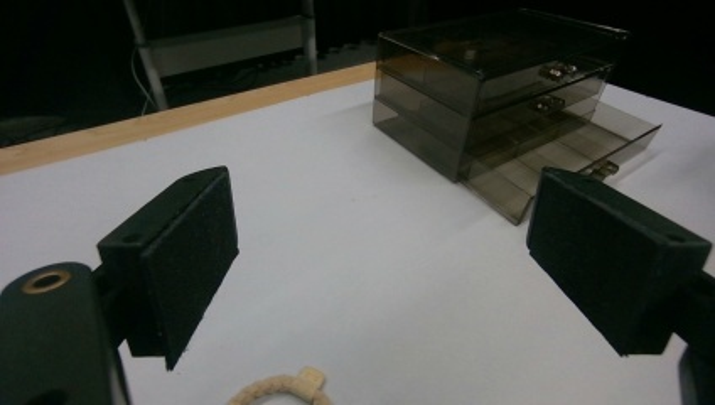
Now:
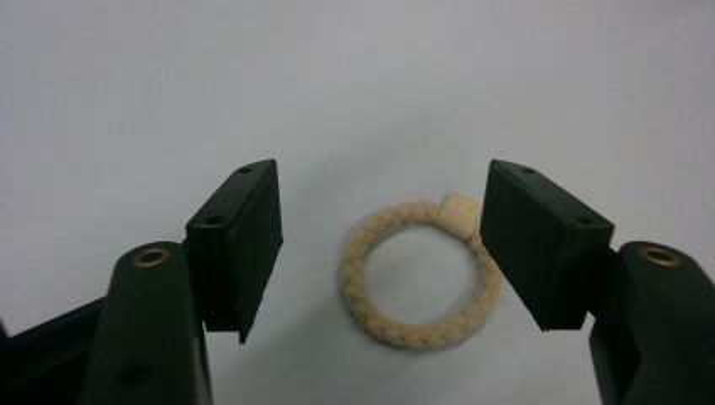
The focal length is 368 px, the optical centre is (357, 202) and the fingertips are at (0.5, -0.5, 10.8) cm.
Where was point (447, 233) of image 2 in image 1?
[298, 398]
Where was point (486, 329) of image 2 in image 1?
out of view
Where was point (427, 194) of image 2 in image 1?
[285, 369]
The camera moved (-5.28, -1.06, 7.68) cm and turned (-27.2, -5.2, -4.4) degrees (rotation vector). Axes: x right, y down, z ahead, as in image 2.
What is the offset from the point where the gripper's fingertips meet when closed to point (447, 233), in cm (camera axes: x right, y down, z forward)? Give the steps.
Match in image 1: (298, 398)
Lens distortion: small
Corrected for the turn = (298, 398) rotated by (27.2, 5.2, 4.4) degrees = (330, 203)
Shift in x = 330 - 447 = -117 px
Pixels from centre = 330 - 357 = -27 px
Depth = (focal length × move right - pixels from centre × move ahead) / shift = (368 × (-5.28) - (-27) × 7.68) / (-117) = (-1943.04 - (-207.36)) / (-117) = -1735.68 / (-117) = 14.8 cm
Right of the camera = (x - centre x) × depth / focal length = (447 - 357) × 14.8 / 368 = 3.6 cm
Down from the camera = (y - centre y) × depth / focal length = (233 - 202) × 14.8 / 368 = 1.2 cm
From the fingertips = (right, down, depth) - fingertips = (3.6, 1.2, 14.8) - (0.5, -0.5, 10.8) = (3.1, 1.7, 4.0) cm
Between the fingers? no
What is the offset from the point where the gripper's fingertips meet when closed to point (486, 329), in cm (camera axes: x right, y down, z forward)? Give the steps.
Match in image 1: out of view, so can't triangulate
Depth by eye ≈ 13.5 cm
Right of the camera = (x - centre x) × depth / focal length = (486 - 357) × 13.5 / 368 = 4.7 cm
Down from the camera = (y - centre y) × depth / focal length = (329 - 202) × 13.5 / 368 = 4.7 cm
From the fingertips = (right, down, depth) - fingertips = (4.7, 4.7, 13.5) - (0.5, -0.5, 10.8) = (4.2, 5.2, 2.7) cm
Between the fingers? no
